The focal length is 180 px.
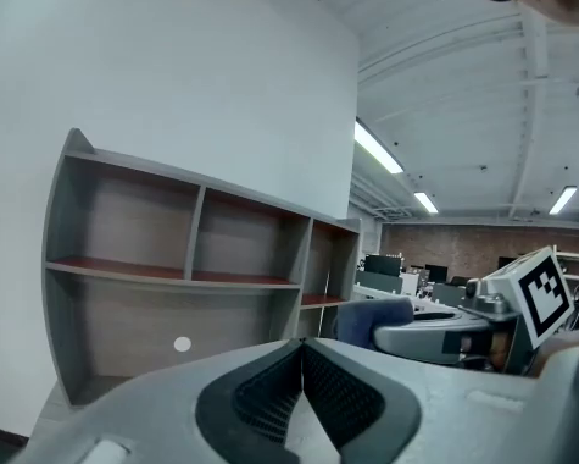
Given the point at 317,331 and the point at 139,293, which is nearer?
the point at 139,293

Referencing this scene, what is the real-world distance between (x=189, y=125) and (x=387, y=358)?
25.90 inches

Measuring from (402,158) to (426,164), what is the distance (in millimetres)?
430

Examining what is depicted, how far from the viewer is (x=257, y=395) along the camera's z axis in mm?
62

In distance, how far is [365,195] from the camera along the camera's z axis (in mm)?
4193

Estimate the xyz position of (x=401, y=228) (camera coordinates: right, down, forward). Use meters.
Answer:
(3.340, -0.137, 4.934)

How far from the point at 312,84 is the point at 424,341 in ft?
3.345

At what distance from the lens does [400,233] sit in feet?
16.119

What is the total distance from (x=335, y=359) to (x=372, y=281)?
9.544ft

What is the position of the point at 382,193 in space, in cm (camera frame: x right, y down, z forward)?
(209.2, -90.9, 387.2)

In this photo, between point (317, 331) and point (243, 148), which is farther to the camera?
point (317, 331)

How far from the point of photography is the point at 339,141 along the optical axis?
848 mm

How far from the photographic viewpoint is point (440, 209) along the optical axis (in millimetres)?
3941

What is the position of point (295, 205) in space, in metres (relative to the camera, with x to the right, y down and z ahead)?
(0.022, -0.096, 0.671)

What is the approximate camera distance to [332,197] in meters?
0.807

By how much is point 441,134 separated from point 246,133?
266.7 centimetres

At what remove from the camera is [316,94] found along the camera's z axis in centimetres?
76.6

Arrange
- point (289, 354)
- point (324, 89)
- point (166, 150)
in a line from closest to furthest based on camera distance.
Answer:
point (289, 354) < point (166, 150) < point (324, 89)

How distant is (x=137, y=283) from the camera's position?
401 mm

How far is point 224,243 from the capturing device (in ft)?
1.801

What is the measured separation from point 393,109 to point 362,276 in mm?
2405

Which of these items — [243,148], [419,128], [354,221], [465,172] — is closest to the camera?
[243,148]
